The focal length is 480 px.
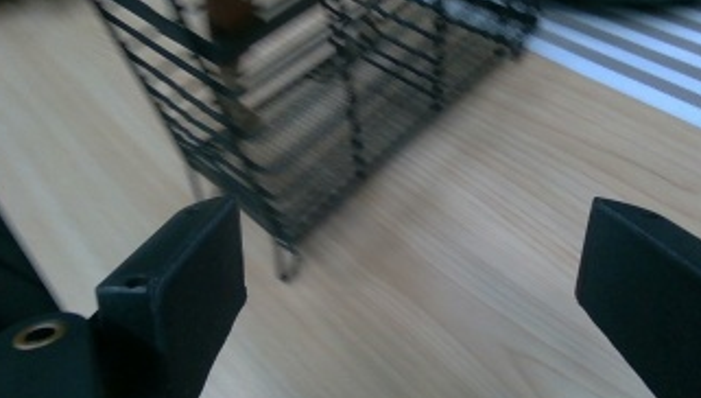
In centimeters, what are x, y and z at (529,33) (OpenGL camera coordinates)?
(12.1, 11.2, -31.7)

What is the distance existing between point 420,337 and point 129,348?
0.16m

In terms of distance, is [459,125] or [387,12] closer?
[459,125]

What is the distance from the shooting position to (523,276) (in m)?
0.22

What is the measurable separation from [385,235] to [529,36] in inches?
7.17

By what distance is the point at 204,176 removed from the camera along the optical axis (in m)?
0.27

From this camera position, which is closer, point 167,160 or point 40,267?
point 40,267

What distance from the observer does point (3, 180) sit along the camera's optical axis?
11.38 inches

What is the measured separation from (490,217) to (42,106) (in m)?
0.30

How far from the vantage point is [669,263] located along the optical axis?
0.07 meters

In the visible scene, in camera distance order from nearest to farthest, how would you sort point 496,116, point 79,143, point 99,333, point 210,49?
point 99,333 < point 210,49 < point 496,116 < point 79,143

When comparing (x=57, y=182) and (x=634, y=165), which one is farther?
(x=57, y=182)

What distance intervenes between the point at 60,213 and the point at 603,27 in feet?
1.18

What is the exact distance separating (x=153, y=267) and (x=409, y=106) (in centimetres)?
23.7

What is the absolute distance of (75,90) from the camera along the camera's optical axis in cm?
33.4

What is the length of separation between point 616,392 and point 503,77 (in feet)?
0.62

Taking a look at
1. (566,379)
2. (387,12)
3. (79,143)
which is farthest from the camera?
(387,12)

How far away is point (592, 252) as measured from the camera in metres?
0.09

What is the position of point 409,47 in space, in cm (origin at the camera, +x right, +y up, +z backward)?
(4.0, 10.2, -31.8)

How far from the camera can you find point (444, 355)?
200mm

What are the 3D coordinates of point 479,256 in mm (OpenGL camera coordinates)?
(62, -28, -225)

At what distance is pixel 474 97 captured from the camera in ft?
0.95

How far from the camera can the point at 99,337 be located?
0.07 metres
